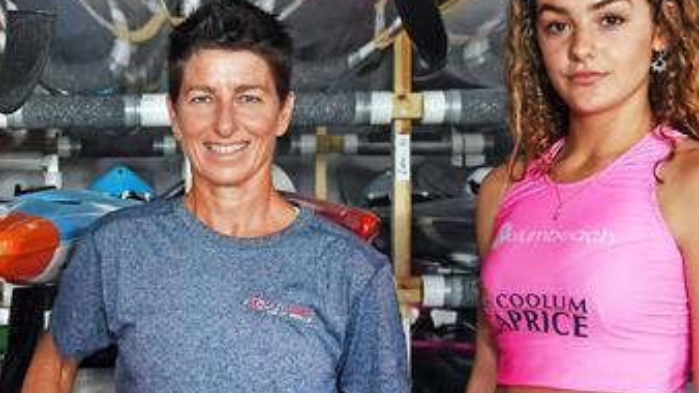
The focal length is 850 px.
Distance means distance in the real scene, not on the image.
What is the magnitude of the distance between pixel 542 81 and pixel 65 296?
0.83 metres

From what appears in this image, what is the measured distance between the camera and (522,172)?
1.40 metres

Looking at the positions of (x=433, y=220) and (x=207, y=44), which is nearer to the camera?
(x=207, y=44)

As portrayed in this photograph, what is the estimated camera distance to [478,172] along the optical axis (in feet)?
9.65

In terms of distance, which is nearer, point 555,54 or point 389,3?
point 555,54

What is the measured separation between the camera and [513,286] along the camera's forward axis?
49.2 inches

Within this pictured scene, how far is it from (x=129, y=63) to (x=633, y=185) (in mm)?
1286

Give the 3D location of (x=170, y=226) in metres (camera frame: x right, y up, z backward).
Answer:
(-0.26, -0.04, -1.23)

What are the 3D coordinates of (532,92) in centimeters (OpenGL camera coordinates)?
(29, 17, -142)

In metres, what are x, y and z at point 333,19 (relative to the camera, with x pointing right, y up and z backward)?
(-0.04, 0.40, -1.94)

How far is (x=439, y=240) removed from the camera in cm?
249

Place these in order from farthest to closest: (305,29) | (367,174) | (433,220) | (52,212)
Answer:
1. (367,174)
2. (433,220)
3. (305,29)
4. (52,212)

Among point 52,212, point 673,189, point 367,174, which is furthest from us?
point 367,174

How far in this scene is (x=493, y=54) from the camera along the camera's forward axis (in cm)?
228

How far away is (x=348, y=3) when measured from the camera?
1.87 m

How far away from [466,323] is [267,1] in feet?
5.20

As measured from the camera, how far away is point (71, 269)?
126cm

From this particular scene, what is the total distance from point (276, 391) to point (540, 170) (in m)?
0.53

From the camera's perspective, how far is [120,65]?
2.04 meters

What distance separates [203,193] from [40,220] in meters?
0.52

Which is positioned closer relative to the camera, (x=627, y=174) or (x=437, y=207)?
(x=627, y=174)

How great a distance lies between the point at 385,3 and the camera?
1.86 m

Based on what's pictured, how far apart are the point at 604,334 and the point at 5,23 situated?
1.20m
